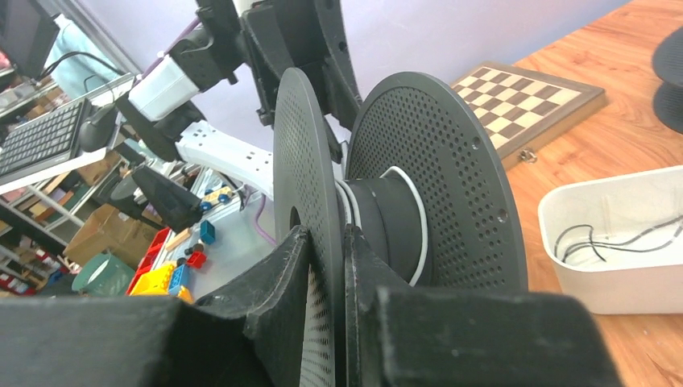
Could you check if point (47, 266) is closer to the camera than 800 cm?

Yes

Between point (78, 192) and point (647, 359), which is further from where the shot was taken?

point (78, 192)

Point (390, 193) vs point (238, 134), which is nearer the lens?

point (390, 193)

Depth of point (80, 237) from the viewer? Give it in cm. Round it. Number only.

285

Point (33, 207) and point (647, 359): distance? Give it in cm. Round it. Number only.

513

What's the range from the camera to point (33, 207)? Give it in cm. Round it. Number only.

385

